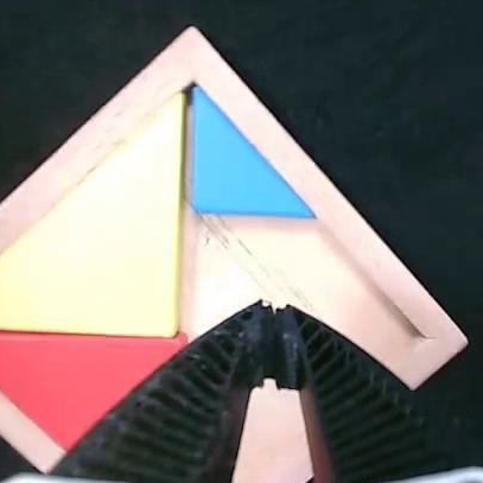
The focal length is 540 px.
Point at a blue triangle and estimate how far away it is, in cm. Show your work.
Location: (232, 169)
Endpoints: (192, 208), (256, 149)
Size in pixels = √((256 − 192)² + (208 − 149)²) = 87 px
Physical size ≈ 2.5 cm
Depth = focal length × physical size / size in pixels = 540 × 2.5 / 87 = 15.5 cm
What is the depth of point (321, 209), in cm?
15.7
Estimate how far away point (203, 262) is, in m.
0.160
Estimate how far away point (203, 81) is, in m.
0.150
